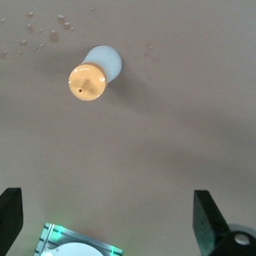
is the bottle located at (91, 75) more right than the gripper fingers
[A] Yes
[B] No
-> [B] No
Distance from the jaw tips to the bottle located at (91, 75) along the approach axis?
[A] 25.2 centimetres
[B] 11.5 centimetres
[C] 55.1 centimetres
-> [A] 25.2 centimetres
